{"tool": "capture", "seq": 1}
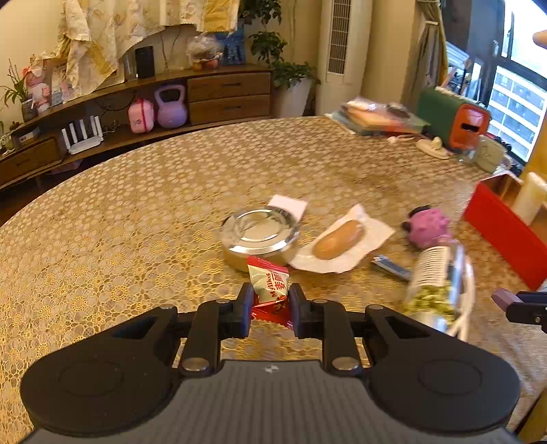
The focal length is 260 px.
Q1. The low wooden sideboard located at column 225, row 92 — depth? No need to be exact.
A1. 130 cm

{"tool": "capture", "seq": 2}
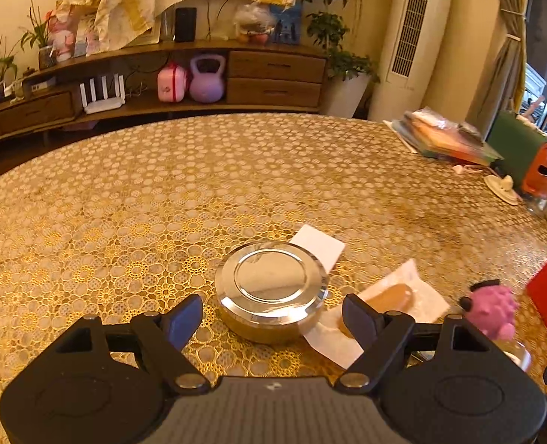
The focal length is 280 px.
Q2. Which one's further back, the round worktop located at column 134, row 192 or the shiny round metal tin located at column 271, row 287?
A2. the round worktop

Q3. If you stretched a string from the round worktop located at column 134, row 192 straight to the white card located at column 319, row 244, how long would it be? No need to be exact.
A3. 20 cm

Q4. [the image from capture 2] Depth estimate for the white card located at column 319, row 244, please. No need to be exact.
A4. 23 cm

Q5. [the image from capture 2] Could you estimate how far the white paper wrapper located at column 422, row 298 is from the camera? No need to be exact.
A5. 20 cm

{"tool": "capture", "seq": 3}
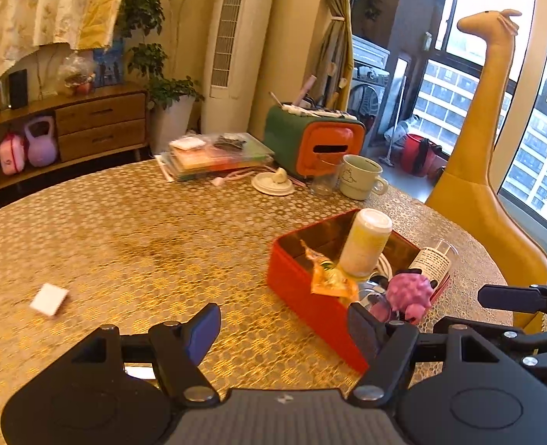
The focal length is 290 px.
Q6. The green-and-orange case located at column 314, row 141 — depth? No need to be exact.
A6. 56 cm

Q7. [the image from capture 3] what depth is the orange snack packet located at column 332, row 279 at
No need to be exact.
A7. 29 cm

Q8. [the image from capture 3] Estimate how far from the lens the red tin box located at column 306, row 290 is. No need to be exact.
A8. 30 cm

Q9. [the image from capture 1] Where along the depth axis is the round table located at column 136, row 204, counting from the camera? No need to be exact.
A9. 30 cm

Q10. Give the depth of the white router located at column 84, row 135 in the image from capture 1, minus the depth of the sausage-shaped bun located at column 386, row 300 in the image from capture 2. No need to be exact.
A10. 101 cm

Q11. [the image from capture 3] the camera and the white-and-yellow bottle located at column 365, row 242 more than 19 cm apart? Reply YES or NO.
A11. YES

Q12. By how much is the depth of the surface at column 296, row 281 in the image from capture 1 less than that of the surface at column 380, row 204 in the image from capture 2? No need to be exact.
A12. 8 cm

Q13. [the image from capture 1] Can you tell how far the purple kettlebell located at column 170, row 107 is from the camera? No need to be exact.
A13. 125 cm

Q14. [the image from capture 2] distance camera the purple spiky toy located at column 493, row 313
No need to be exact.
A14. 16 cm

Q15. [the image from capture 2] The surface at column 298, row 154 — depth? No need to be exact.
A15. 36 cm

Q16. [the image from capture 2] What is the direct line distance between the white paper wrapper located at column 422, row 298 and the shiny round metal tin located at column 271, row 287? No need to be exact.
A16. 13 cm

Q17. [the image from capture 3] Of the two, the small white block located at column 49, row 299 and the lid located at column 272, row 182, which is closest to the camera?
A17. the small white block

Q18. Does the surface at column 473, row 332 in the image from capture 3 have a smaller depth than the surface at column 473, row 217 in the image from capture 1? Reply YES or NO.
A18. YES

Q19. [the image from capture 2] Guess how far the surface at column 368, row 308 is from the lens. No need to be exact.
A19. 11 cm

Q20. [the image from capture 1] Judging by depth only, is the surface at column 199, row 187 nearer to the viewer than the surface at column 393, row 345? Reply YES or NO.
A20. NO

